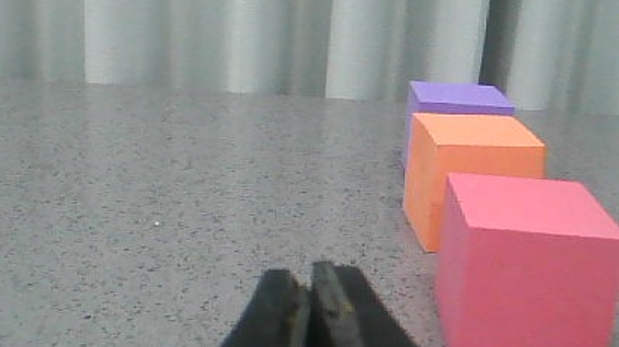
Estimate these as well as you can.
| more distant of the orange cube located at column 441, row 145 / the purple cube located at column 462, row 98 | The purple cube. |
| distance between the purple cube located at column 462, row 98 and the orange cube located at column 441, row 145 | 0.116 metres. |
